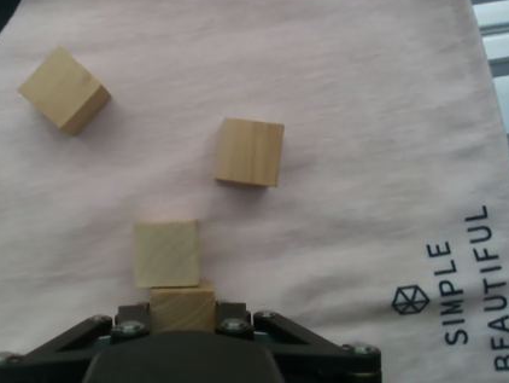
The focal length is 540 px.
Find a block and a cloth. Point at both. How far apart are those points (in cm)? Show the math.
Block: pixel (63, 91), depth ≈ 26.4 cm
Cloth: pixel (317, 40), depth ≈ 29.1 cm
Offset in the image plane ≈ 13.3 cm
Depth offset = 29.1 − 26.4 = 2.7 cm
Distance = √(offset in the image plane² + depth offset²) = √(13.3² + 2.7²) = 13.6 cm
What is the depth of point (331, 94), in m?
0.289
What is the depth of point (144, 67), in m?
0.293
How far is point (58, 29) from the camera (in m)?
0.296
